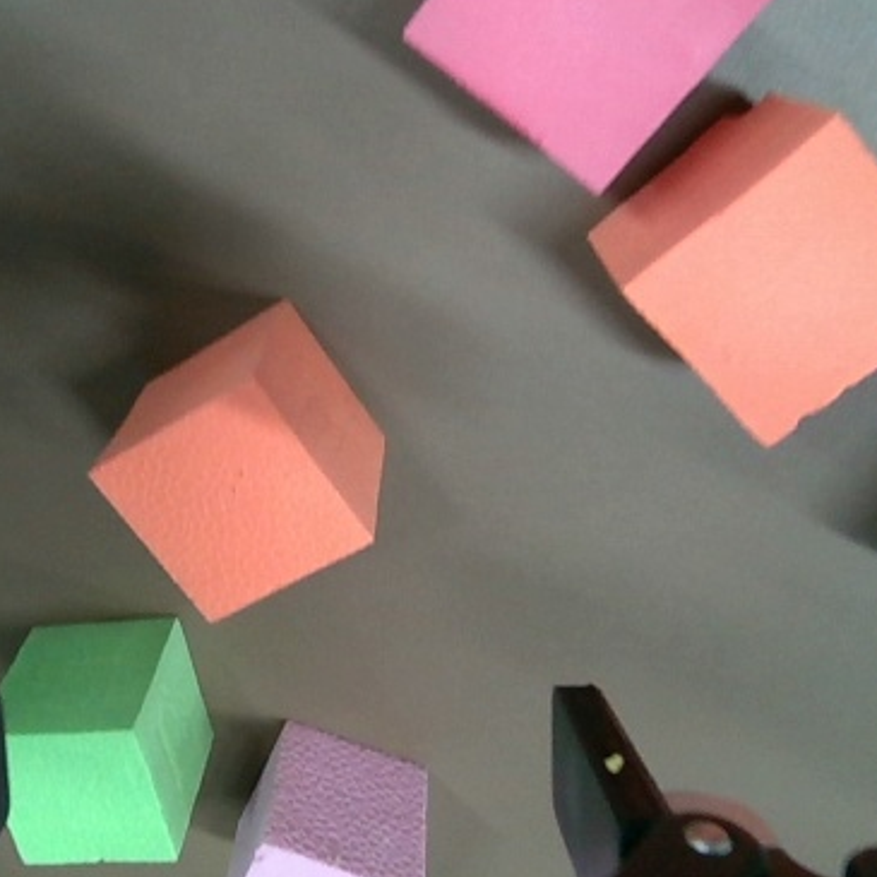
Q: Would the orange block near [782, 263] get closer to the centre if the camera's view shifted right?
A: Yes
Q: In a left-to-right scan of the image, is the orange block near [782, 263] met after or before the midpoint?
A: After
